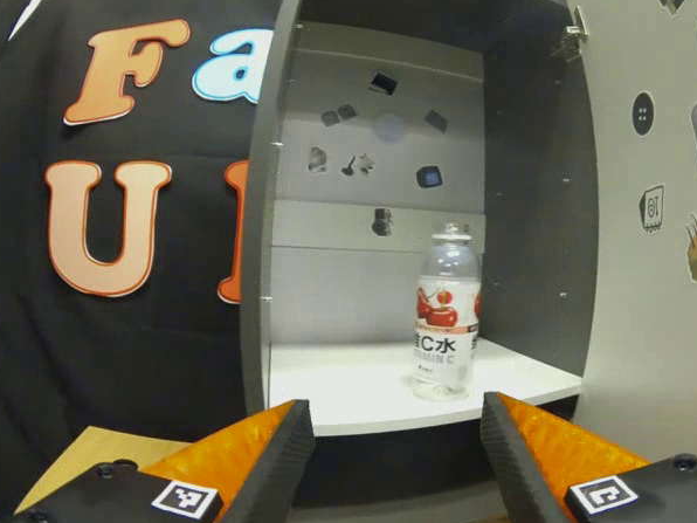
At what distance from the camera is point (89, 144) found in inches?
24.06

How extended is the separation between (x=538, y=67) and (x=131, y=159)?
0.77 meters

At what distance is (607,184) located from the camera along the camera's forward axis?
33.4 cm

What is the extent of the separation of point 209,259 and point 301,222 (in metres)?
0.22

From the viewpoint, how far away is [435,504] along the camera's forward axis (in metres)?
0.36

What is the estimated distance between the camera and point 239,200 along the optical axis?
0.68m

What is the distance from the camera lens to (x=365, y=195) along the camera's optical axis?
0.60 metres

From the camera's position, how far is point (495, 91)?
0.59m

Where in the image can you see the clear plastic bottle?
[447,312]

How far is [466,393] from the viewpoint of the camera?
1.169ft

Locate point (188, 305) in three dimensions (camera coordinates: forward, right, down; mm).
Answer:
(672, -309, 100)

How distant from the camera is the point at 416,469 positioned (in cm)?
44.9

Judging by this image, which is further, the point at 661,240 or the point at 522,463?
the point at 661,240

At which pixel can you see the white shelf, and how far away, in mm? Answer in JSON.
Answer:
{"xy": [394, 386], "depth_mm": 392}

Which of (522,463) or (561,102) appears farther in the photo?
(561,102)

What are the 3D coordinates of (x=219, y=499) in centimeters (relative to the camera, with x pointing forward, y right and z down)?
(7.5, -3.6, 7.1)

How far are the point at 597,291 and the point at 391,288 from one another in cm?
33.9

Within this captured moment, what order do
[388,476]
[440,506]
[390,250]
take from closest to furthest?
1. [440,506]
2. [388,476]
3. [390,250]

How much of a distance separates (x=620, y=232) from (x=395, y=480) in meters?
0.45
